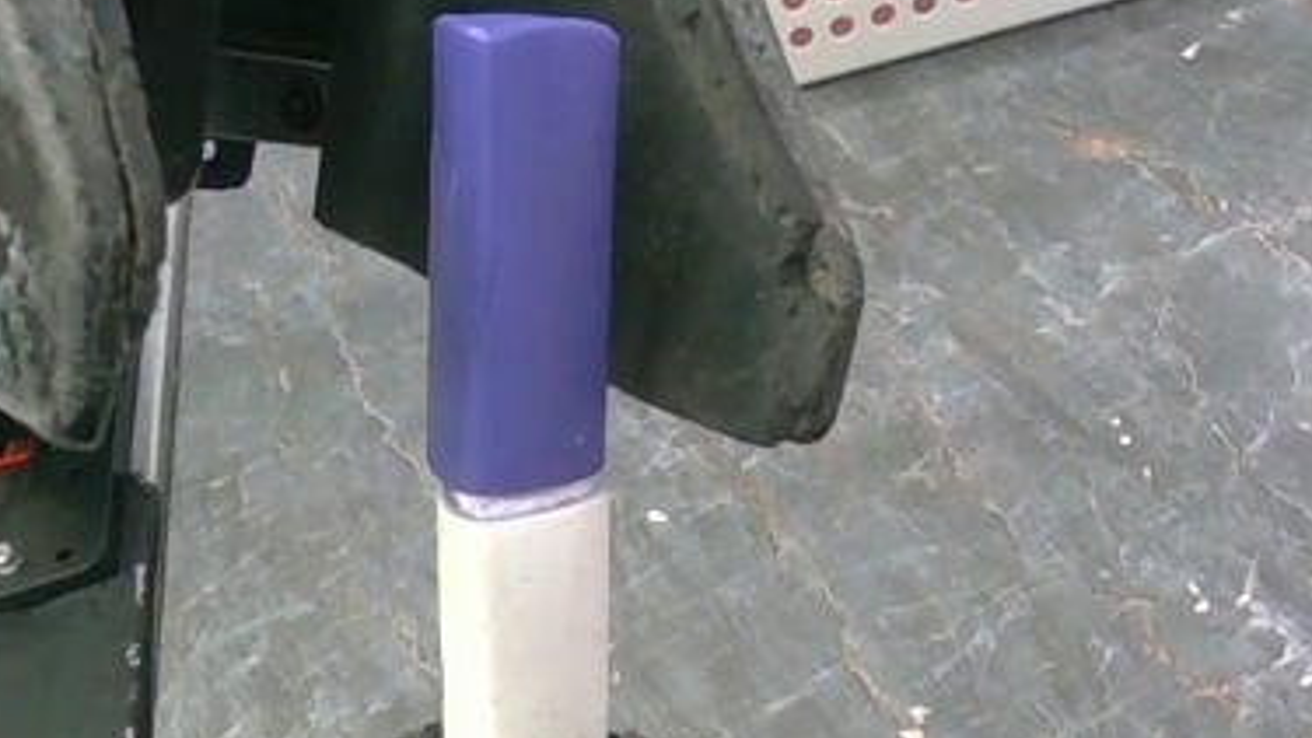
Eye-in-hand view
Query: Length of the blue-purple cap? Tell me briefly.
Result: About 3.1 centimetres, I think.
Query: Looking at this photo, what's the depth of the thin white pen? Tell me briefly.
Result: It's about 10.6 centimetres away.
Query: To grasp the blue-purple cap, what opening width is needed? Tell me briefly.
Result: About 1.2 centimetres.
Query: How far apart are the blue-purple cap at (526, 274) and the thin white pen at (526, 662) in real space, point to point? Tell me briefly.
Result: Estimated: 2.7 centimetres.
